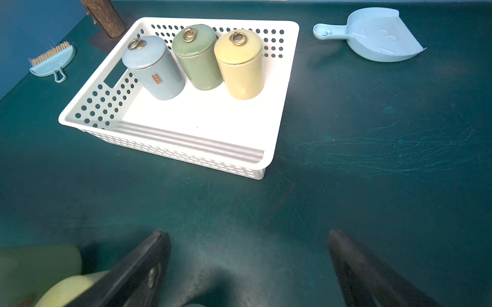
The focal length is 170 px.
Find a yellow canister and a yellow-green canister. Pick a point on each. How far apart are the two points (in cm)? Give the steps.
Yellow canister: pixel (238, 47), depth ≈ 27.7 cm
Yellow-green canister: pixel (193, 43), depth ≈ 30.0 cm
Gap across the image ≈ 8.1 cm
Depth gap = 30.0 - 27.7 = 2.3 cm
Distance = √(gap across the image² + depth gap²) = √(8.1² + 2.3²) = 8.4 cm
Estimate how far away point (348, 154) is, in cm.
27.8
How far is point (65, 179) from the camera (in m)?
0.319
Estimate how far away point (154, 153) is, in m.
0.317
